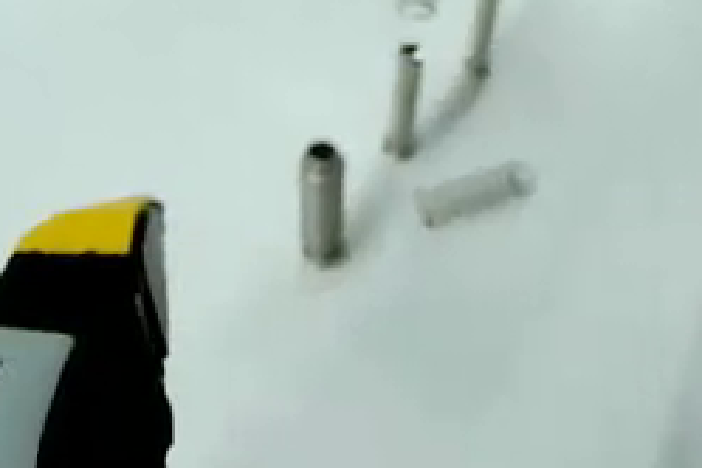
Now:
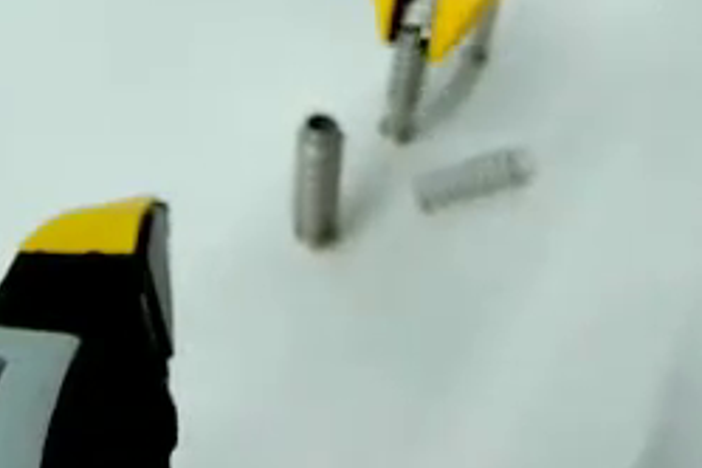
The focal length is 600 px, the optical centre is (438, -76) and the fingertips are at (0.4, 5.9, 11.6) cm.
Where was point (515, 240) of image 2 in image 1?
[519, 253]
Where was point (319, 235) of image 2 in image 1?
[326, 254]
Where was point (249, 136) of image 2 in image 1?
[253, 164]
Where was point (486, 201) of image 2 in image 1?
[489, 215]
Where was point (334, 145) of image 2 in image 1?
[336, 171]
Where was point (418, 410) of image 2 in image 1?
[425, 422]
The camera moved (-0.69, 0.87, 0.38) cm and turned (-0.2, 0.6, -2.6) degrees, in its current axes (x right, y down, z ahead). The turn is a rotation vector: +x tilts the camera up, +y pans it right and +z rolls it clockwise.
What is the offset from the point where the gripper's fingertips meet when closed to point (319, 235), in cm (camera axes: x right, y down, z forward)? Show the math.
In image 1: (326, 254)
Lens distortion: too large to triangulate
Depth ≈ 20.0 cm
Right of the camera ≈ -4.5 cm
Down from the camera ≈ 11.7 cm
Offset = (right, down, depth) - fingertips = (-4.5, 11.7, 20.0) - (0.4, 5.9, 11.6) = (-4.9, 5.8, 8.4) cm
Is that point where the fingertips would close? no
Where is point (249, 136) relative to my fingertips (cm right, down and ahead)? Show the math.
In image 1: (253, 164)
Lens distortion: too large to triangulate
Depth ≈ 24.5 cm
Right of the camera ≈ -8.4 cm
Down from the camera ≈ 9.4 cm
Offset = (right, down, depth) - fingertips = (-8.4, 9.4, 24.5) - (0.4, 5.9, 11.6) = (-8.8, 3.5, 12.9) cm
Is that point where the fingertips would close? no
